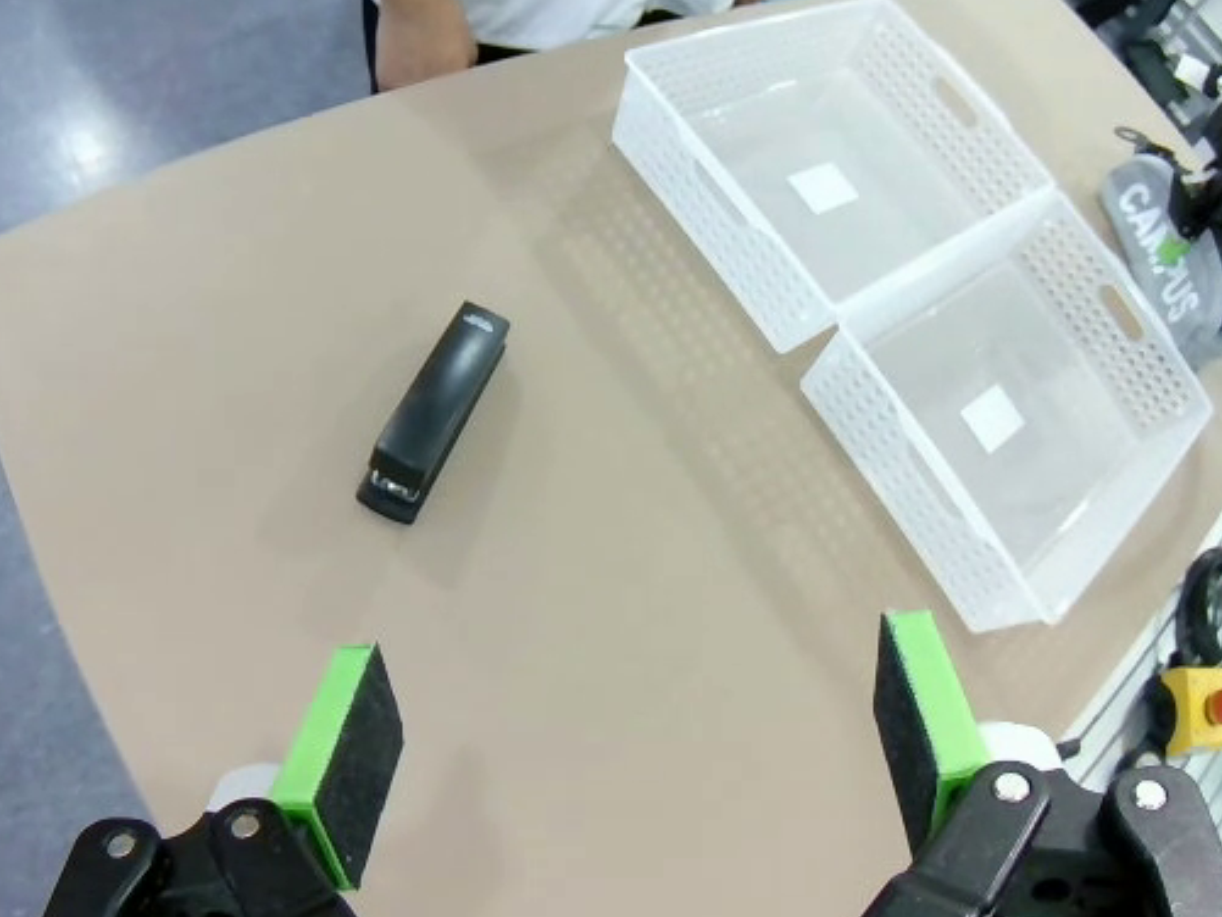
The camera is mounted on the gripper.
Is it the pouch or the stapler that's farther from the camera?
pouch
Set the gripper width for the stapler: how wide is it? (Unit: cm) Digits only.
3.4
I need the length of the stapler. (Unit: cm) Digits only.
12.0
